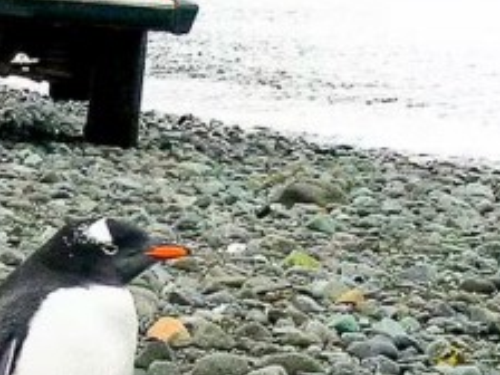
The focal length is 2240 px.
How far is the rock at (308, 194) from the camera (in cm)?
956.2
